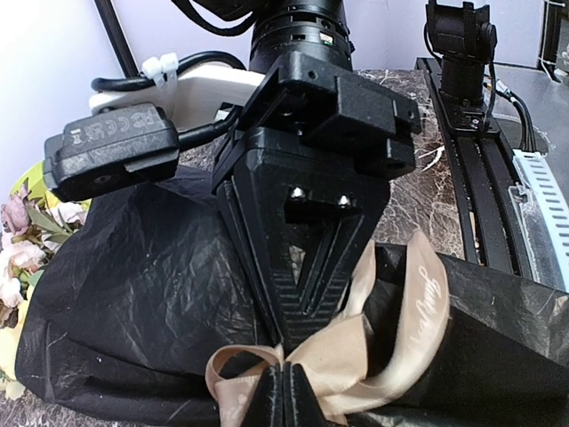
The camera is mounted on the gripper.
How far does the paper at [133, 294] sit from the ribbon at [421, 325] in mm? 143 mm.
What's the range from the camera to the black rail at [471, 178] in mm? 262 mm.
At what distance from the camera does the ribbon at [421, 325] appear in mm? 109 mm.
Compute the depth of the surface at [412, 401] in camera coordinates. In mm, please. 117 mm.
